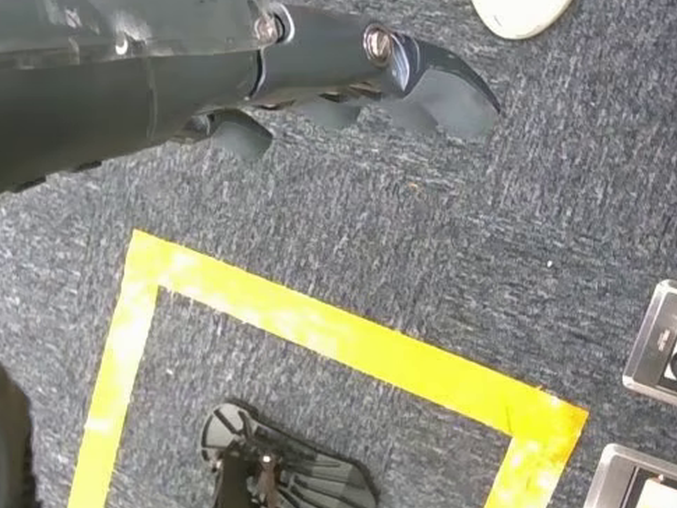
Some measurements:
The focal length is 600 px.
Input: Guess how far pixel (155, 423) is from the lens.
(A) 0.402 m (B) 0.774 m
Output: B
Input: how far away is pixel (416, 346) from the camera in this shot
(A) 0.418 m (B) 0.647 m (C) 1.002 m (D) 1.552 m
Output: B
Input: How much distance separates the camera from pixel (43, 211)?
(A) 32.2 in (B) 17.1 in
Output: A
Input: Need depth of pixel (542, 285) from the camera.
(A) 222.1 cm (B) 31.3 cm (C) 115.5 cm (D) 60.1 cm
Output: D
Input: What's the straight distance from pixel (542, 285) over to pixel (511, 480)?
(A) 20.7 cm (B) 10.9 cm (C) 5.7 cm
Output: A
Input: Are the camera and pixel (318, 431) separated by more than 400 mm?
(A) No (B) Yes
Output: B
